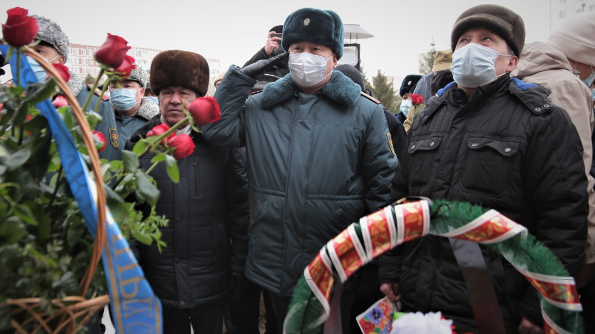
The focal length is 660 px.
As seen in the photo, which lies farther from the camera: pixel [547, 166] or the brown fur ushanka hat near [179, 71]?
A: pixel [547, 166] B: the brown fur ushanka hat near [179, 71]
B
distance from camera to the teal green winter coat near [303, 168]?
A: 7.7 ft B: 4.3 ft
A
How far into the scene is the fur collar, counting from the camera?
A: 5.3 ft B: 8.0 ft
B
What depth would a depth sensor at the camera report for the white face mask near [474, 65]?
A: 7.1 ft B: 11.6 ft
A
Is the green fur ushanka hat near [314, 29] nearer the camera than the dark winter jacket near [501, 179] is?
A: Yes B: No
B
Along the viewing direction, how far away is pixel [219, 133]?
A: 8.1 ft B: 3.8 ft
A
